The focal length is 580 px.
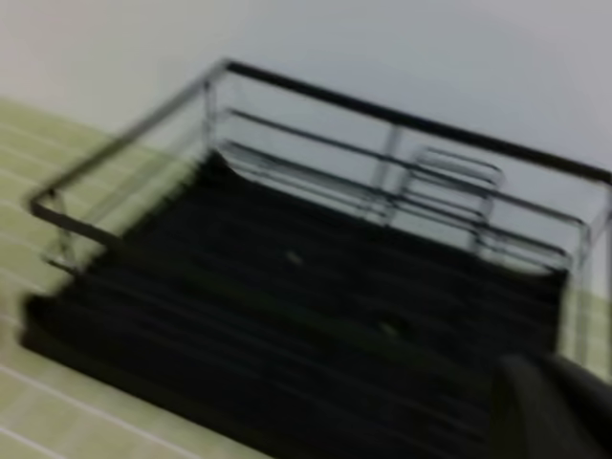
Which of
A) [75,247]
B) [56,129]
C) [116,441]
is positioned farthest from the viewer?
[56,129]

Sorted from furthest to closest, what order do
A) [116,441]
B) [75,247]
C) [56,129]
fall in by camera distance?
1. [56,129]
2. [75,247]
3. [116,441]

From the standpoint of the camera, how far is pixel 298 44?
0.567 meters

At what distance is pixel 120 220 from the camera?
0.574m

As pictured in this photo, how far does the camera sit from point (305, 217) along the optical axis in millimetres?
597

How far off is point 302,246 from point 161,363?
0.616ft

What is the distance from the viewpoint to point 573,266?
0.589 m

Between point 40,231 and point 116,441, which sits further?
point 40,231

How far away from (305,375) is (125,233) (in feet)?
0.725

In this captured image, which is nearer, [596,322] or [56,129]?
[596,322]

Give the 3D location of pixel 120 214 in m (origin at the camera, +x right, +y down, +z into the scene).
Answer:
(-0.175, -0.032, 0.582)

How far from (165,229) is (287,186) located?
5.78 inches

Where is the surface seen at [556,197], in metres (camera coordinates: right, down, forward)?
(0.255, -0.048, 0.574)

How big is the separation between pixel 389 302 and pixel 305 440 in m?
0.162

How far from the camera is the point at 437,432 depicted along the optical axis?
1.410 ft

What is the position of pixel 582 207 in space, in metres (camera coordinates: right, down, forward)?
(0.280, -0.039, 0.571)

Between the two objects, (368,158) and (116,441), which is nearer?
(116,441)

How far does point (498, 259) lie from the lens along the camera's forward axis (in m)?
0.588

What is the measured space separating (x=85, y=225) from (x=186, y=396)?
14.7 centimetres

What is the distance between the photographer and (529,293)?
22.00 inches

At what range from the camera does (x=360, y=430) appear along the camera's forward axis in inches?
16.60

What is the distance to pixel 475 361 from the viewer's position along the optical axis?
1.594 ft

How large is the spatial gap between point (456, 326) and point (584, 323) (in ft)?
0.430
